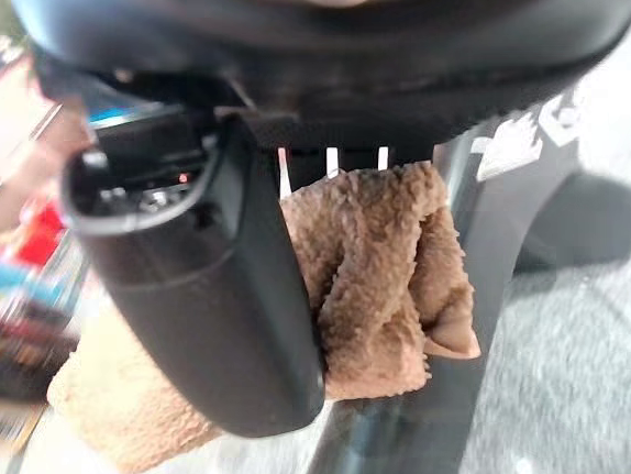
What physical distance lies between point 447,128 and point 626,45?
151 millimetres

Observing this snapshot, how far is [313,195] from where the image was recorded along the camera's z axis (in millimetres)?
88

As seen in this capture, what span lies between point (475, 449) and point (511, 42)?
0.141 m

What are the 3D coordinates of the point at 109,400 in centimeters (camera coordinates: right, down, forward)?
(-6.6, 5.2, 10.7)

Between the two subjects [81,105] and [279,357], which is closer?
[81,105]

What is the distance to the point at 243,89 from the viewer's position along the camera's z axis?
0.186ft

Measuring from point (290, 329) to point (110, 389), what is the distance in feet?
0.234

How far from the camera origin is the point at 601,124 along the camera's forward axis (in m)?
0.138

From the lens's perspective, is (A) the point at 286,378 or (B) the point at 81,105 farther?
(A) the point at 286,378

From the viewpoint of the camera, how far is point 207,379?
79 millimetres

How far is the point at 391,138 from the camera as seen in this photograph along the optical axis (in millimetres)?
77

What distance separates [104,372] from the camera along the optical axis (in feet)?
0.359

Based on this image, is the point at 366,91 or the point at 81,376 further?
the point at 81,376

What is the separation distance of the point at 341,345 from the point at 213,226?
0.045 meters

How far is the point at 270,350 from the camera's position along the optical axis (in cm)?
7.7

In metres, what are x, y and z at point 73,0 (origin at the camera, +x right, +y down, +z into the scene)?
(-0.032, -0.031, 0.044)

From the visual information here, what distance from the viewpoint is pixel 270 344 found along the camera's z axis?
7.6 centimetres

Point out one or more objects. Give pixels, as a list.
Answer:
- cloth (377, 278)
